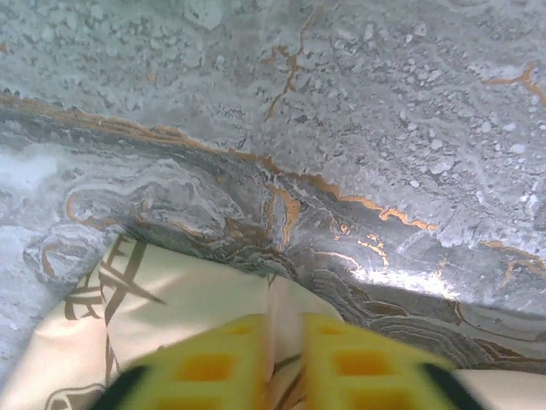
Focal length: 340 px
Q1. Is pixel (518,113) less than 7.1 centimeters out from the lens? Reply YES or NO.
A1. NO.

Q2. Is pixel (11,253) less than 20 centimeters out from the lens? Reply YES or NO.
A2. YES.

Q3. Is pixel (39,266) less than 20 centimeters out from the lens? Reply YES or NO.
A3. YES.

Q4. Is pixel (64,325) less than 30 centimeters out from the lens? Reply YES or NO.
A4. YES.

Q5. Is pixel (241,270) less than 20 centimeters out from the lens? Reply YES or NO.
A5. YES.

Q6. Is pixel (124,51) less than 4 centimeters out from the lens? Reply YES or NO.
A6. NO.

